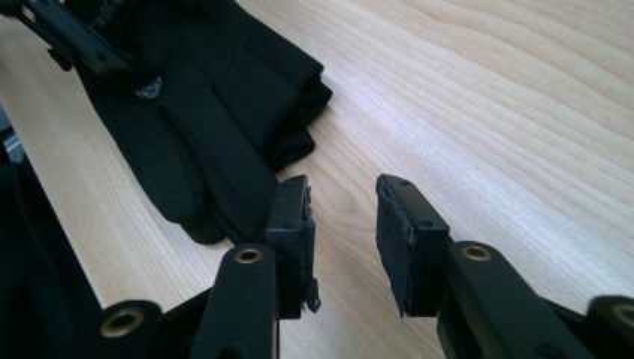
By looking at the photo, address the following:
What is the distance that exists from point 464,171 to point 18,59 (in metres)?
0.321

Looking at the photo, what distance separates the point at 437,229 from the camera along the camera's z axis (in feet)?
0.233

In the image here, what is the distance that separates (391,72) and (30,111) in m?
0.238

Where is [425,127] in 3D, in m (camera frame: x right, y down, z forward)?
(0.053, -0.025, 0.157)

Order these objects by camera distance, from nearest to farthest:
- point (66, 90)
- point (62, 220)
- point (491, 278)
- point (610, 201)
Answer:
1. point (491, 278)
2. point (610, 201)
3. point (62, 220)
4. point (66, 90)

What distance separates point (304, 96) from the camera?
15.9cm

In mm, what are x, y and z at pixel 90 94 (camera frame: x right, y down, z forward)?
(-129, -48, 184)

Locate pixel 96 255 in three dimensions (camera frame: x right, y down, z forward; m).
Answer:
(-0.111, 0.038, 0.163)

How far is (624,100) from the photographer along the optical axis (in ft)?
0.473

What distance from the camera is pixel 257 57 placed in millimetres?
171

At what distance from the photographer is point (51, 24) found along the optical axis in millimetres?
137

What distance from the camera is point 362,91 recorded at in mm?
172

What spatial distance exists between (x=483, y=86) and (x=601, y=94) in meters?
0.050

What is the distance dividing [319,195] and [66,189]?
0.148m

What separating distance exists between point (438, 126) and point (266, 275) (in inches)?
4.90

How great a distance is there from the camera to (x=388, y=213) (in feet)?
0.300

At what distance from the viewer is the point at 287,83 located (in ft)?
0.525

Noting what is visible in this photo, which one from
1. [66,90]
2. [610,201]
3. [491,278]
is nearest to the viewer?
[491,278]

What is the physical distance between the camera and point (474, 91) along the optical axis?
16.0 centimetres

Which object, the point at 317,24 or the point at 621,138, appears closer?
the point at 621,138

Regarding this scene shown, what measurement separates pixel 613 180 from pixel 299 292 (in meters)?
0.141

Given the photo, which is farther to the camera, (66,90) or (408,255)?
(66,90)

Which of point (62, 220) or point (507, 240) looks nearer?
point (507, 240)
